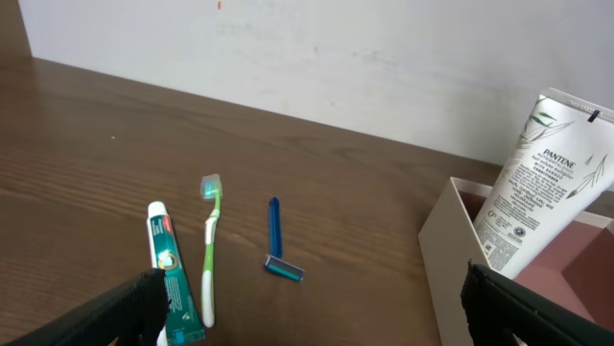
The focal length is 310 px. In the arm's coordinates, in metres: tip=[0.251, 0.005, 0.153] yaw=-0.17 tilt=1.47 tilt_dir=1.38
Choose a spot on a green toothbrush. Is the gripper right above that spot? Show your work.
Green toothbrush: at (212, 184)
Going straight down, the gripper lands: below the picture
Offset right in the picture ≈ -0.083 m
Offset up in the picture ≈ 0.243 m
Picture right, in the arm's axes = (cos(yaw), sin(yaw)) = (cos(-0.17), sin(-0.17)) = (0.986, -0.169)
Picture up, in the arm's axes = (-sin(yaw), cos(yaw)) = (0.169, 0.986)
Move = offset right * picture right + offset up * picture up = -0.083 * (0.986, -0.169) + 0.243 * (0.169, 0.986) = (-0.041, 0.254) m
New position = tip + move = (0.251, 0.005) + (-0.041, 0.254) = (0.210, 0.259) m
Distance to move = sqrt((-0.041)^2 + 0.254^2) = 0.257 m
Lined up (within 0.02 m)? 0.257 >= 0.02, so no
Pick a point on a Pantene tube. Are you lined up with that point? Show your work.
Pantene tube: at (557, 174)
Going straight down, the gripper lands: below the picture
Offset right in the picture ≈ 0.188 m
Offset up in the picture ≈ 0.132 m
Picture right, in the arm's axes = (cos(yaw), sin(yaw)) = (cos(-0.17), sin(-0.17)) = (0.986, -0.169)
Picture up, in the arm's axes = (-sin(yaw), cos(yaw)) = (0.169, 0.986)
Move = offset right * picture right + offset up * picture up = 0.188 * (0.986, -0.169) + 0.132 * (0.169, 0.986) = (0.208, 0.098) m
New position = tip + move = (0.251, 0.005) + (0.208, 0.098) = (0.459, 0.103) m
Distance to move = sqrt(0.208^2 + 0.098^2) = 0.230 m
Lined up (within 0.02 m)? 0.230 >= 0.02, so no
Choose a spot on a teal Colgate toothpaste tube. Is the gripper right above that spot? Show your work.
Teal Colgate toothpaste tube: at (184, 331)
Going straight down, the gripper lands: below the picture
Offset right in the picture ≈ -0.057 m
Offset up in the picture ≈ 0.069 m
Picture right, in the arm's axes = (cos(yaw), sin(yaw)) = (cos(-0.17), sin(-0.17)) = (0.986, -0.169)
Picture up, in the arm's axes = (-sin(yaw), cos(yaw)) = (0.169, 0.986)
Move = offset right * picture right + offset up * picture up = -0.057 * (0.986, -0.169) + 0.069 * (0.169, 0.986) = (-0.045, 0.078) m
New position = tip + move = (0.251, 0.005) + (-0.045, 0.078) = (0.206, 0.083) m
Distance to move = sqrt((-0.045)^2 + 0.078^2) = 0.090 m
Lined up (within 0.02 m)? 0.090 >= 0.02, so no
